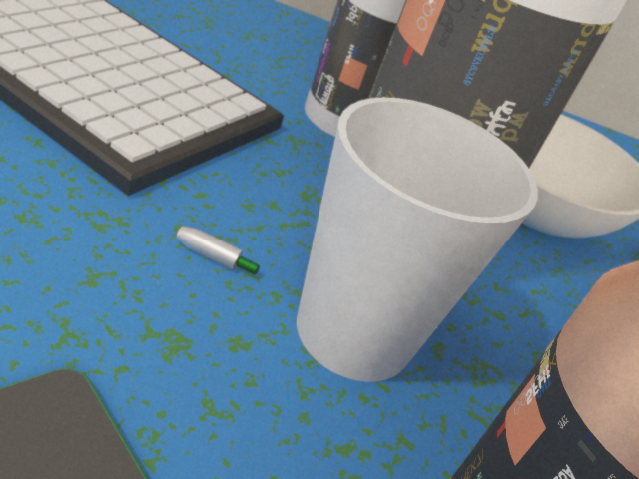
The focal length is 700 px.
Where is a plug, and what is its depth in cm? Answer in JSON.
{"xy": [215, 249], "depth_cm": 33.3}
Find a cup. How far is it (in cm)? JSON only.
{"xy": [401, 240], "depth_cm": 24.8}
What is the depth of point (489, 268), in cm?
40.3
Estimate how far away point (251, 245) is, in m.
0.357
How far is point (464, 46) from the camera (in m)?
0.286
